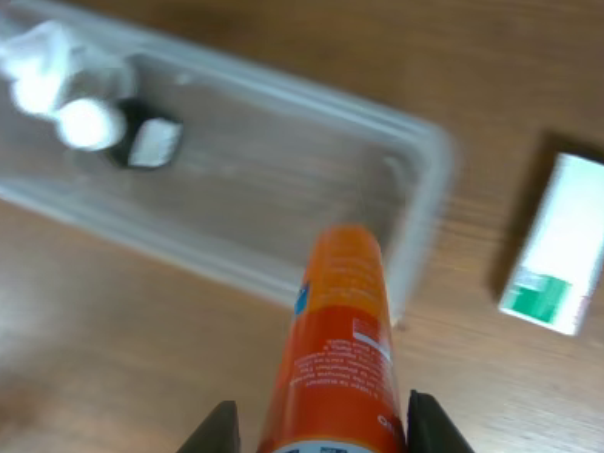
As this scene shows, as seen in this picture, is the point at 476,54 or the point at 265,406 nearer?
the point at 476,54

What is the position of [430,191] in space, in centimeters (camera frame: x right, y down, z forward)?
(10.2, -2.7, 39.6)

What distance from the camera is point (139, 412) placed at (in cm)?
43.9

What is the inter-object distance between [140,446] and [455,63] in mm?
419

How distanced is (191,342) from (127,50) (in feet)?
0.84

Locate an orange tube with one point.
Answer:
(338, 339)

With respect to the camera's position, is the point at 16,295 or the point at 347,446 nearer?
the point at 347,446

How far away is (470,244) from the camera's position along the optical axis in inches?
15.43

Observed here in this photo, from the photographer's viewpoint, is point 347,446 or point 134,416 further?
point 134,416

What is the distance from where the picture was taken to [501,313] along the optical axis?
1.280 feet

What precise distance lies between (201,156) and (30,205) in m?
0.17

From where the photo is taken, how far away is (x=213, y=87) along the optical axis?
419mm

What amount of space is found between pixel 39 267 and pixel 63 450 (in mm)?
171

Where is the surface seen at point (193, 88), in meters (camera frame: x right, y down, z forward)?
(-0.090, -0.115, 0.421)

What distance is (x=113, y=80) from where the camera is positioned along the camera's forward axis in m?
0.38

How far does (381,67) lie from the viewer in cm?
39.8

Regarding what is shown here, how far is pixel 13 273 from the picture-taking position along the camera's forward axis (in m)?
0.45

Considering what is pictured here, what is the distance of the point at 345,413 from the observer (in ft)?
0.26
